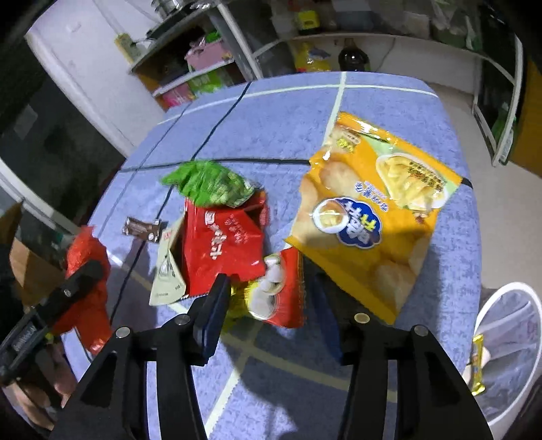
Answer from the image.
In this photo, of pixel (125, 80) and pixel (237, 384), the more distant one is pixel (125, 80).
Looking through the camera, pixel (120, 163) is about 188 centimeters away.
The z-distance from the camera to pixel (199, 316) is 8 centimeters.
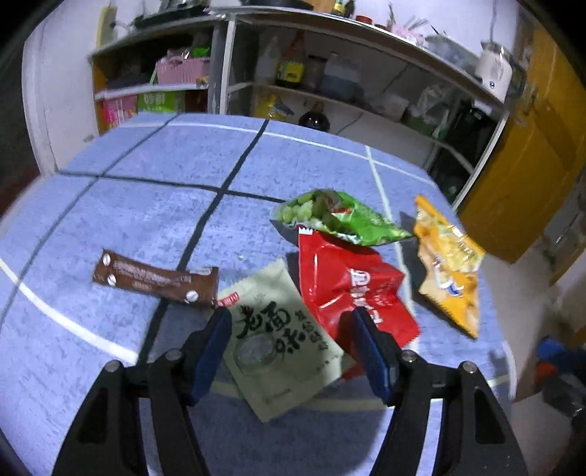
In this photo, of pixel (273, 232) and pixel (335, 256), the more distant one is pixel (273, 232).
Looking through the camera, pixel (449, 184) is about 86 centimeters away.
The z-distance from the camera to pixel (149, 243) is 14 centimeters.
